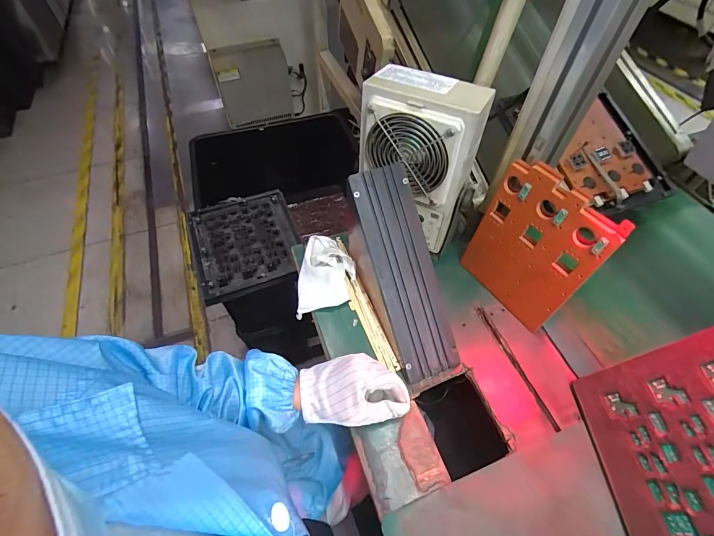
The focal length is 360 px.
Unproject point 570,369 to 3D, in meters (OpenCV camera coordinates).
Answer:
(0.282, 0.134, 0.469)

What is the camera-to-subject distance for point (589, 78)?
36.1 cm

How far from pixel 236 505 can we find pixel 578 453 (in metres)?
0.386

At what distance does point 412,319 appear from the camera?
1.517 ft

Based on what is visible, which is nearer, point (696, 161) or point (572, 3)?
point (572, 3)

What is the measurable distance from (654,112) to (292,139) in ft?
3.082

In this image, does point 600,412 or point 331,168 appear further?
point 331,168

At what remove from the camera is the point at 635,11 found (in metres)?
0.320

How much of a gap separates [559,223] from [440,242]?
6.90 inches

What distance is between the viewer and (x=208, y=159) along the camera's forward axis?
1201 mm

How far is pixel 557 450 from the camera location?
0.418m

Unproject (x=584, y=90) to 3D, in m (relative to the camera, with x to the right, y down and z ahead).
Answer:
(0.238, -0.186, 0.371)

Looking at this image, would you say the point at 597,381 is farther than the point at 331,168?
No

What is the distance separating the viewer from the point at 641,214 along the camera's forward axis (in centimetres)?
63.5

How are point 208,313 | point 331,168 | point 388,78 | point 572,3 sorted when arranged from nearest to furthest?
point 572,3 < point 388,78 < point 331,168 < point 208,313

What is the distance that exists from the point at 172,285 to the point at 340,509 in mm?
1357

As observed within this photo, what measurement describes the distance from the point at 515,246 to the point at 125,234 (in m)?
1.858

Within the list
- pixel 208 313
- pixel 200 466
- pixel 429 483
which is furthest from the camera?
pixel 208 313

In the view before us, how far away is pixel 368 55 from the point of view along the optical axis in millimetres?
786

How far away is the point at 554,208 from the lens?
1.380 ft

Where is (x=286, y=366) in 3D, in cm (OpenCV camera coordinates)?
(-9.1, 12.6, 45.5)

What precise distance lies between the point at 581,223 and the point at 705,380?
185 millimetres

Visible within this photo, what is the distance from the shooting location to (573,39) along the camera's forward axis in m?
0.353
